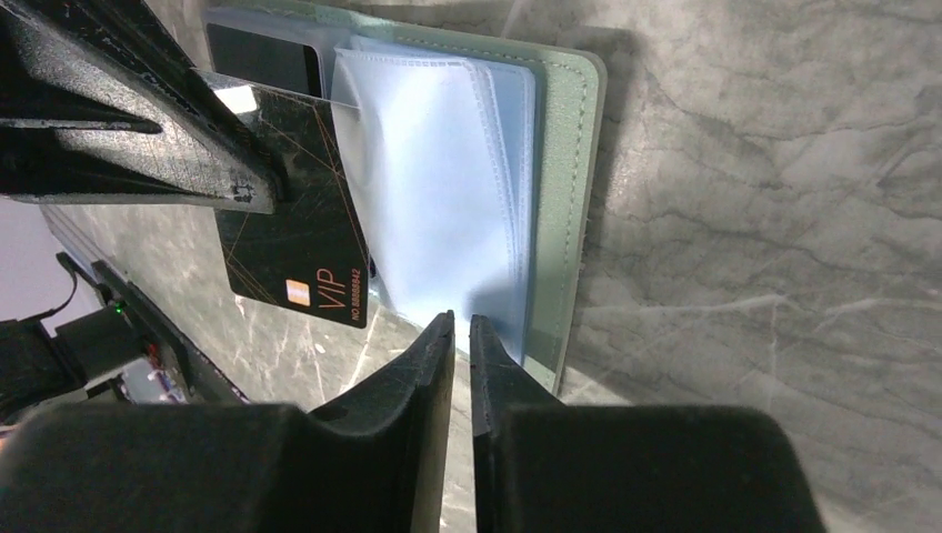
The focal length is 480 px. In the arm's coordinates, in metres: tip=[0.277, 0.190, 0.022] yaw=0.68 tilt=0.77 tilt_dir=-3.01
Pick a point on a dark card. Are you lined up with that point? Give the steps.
Dark card: at (296, 258)
Spot straight below the gripper: (484, 308)
Gap right in the image ≈ -0.060 m
Gap up in the image ≈ 0.010 m
Image right, in the arm's axes = (cos(yaw), sin(yaw)) = (cos(0.68), sin(0.68)) = (0.778, 0.629)
Image up, in the arm's axes = (-sin(yaw), cos(yaw)) = (-0.629, 0.778)
Move = gap right * image right + gap up * image up = -0.060 * (0.778, 0.629) + 0.010 * (-0.629, 0.778) = (-0.053, -0.030) m
Target = tip + move = (0.277, 0.190) + (-0.053, -0.030) = (0.224, 0.160) m
Length of the move = sqrt((-0.053)^2 + (-0.030)^2) = 0.061 m
Lined up (within 0.02 m)? 0.061 >= 0.02, so no
